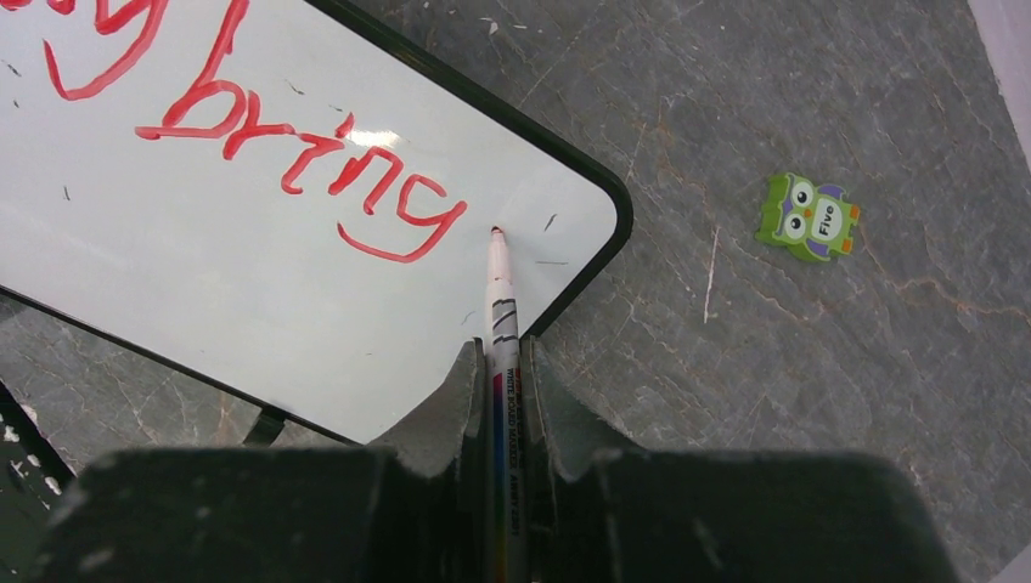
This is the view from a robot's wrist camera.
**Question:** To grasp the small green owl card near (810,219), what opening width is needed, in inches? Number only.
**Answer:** 2.6

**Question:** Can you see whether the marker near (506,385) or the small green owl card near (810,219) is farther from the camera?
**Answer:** small green owl card

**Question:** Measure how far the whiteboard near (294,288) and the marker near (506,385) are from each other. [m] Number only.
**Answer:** 0.152

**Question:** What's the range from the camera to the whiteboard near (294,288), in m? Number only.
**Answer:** 0.223

